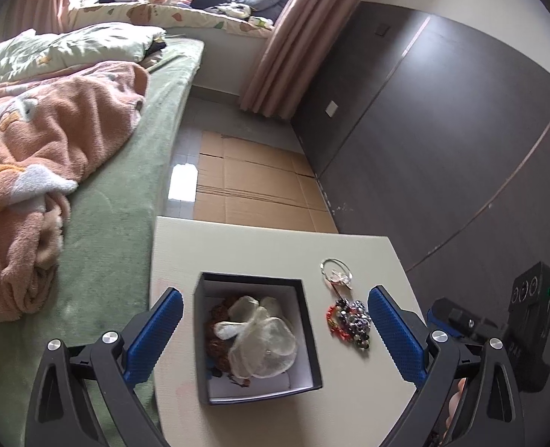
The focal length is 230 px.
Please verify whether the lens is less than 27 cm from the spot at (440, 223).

no

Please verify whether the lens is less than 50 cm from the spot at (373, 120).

no

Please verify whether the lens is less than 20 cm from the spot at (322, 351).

no

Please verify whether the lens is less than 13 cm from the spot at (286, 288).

no

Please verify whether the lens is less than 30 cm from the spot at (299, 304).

yes

